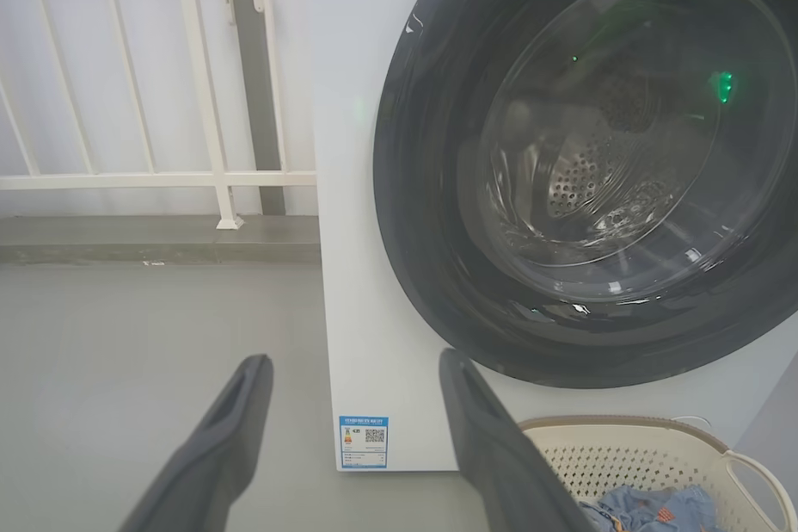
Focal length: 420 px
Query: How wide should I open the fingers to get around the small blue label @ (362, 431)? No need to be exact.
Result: 0.07 m
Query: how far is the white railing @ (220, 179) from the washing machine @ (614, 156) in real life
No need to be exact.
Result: 1.12 m
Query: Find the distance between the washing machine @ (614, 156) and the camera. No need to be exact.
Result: 0.43 m
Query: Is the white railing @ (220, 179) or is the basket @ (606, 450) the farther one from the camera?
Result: the white railing
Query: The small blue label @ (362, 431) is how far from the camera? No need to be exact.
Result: 0.58 m
